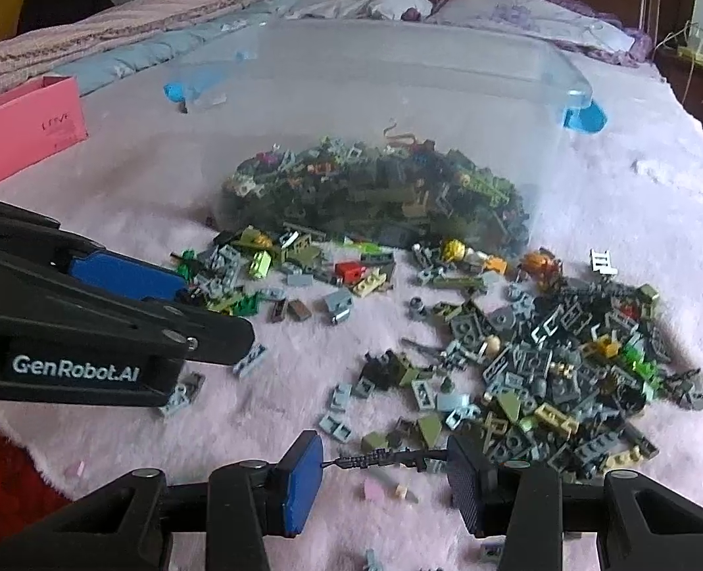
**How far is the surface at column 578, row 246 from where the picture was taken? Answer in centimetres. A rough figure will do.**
Roughly 35 cm.

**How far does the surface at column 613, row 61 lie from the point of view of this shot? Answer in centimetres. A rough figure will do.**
Its depth is about 118 cm.

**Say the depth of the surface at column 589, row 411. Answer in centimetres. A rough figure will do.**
It's about 21 cm away.

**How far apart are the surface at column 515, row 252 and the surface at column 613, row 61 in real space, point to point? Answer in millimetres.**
Around 1242 mm.

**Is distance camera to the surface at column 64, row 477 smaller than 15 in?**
yes

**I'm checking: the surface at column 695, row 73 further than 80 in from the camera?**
no

